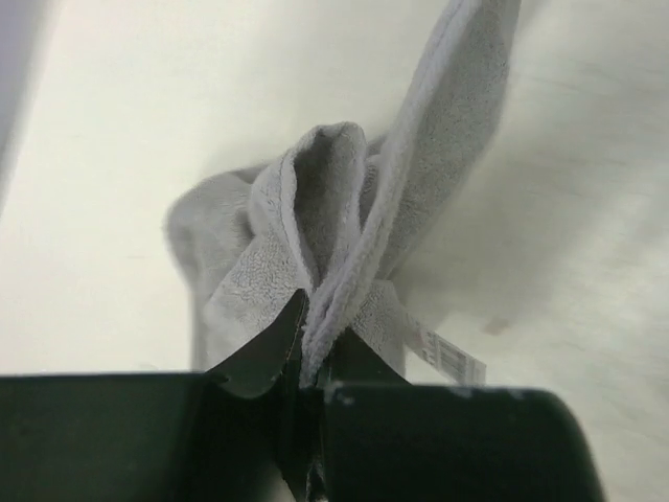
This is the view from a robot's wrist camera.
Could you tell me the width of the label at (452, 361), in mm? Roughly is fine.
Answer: 17 millimeters
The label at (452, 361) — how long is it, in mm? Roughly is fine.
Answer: 38 millimeters
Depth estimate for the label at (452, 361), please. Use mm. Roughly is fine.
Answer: 225 millimeters
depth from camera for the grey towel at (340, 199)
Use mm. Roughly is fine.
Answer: 174 millimeters
